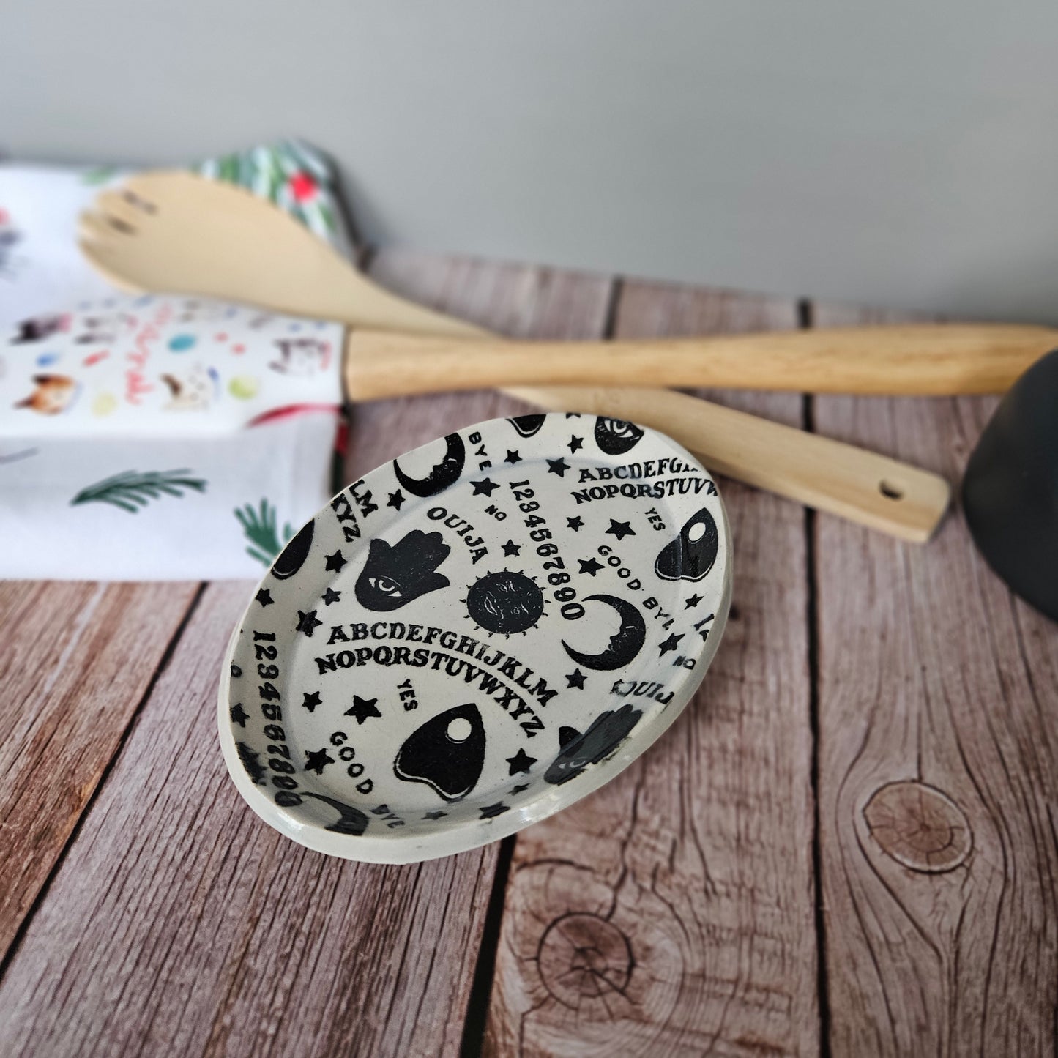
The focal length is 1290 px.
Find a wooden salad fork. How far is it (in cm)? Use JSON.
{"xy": [325, 282], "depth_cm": 42.3}
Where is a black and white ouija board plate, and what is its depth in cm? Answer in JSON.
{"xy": [476, 638], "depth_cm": 32.1}
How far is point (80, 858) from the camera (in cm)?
30.8
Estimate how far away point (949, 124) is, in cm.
37.2
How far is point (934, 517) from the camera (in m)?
0.36
